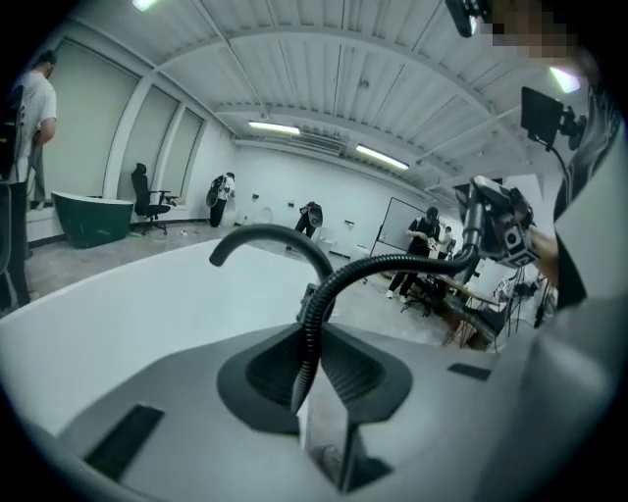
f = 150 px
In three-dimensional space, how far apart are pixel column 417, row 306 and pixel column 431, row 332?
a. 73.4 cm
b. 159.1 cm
a
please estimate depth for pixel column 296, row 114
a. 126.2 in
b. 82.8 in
b
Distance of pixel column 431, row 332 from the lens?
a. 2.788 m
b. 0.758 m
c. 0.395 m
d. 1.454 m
d
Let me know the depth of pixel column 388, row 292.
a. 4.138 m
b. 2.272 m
b
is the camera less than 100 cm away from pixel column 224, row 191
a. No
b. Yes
a
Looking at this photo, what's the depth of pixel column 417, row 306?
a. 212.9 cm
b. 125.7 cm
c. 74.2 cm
a
